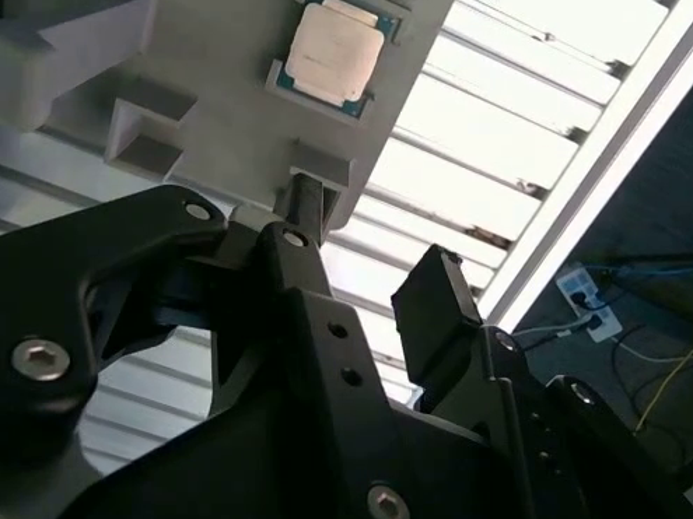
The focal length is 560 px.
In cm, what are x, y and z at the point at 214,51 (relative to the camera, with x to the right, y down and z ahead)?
(-7.1, -11.2, 29.7)

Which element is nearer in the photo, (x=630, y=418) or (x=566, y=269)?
(x=566, y=269)

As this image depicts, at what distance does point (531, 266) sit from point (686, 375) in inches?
55.26

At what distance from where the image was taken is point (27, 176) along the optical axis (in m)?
0.340

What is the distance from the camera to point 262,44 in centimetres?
29.4

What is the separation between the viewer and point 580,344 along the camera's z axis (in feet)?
4.733

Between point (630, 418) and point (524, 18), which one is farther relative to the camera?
point (630, 418)

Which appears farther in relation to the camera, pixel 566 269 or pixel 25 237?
pixel 566 269

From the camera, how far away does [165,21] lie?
0.289 metres

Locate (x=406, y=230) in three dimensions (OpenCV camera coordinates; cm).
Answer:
(3.8, -1.9, 35.9)

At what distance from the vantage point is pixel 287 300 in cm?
9.2

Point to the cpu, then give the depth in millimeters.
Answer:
[331, 48], 281 millimeters

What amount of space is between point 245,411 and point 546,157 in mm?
299

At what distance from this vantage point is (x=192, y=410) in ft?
1.448

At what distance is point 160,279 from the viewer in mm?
101

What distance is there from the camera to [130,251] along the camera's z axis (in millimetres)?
90

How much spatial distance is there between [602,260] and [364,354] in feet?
4.474

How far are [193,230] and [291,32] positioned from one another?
0.721 ft
